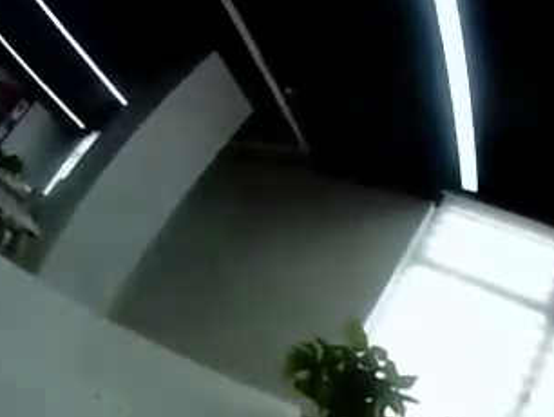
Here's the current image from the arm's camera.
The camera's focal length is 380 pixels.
Between point (399, 387) and point (462, 260), the greater distance from the camera belongs to point (462, 260).
The actual distance between point (462, 260) and point (473, 77) is close to 1.33 metres.
Along the camera's viewing axis, point (219, 78) is 2.90 metres out.
Point (469, 407) and point (364, 202) differ in depth, and the closer of them is point (469, 407).
Comparing point (109, 280) with point (473, 77), the object at greater depth is point (109, 280).
Point (364, 202) and point (399, 387) sit about 2.19 metres from each other.
The distance of point (109, 280) from point (469, 407) is about 2.57 metres.
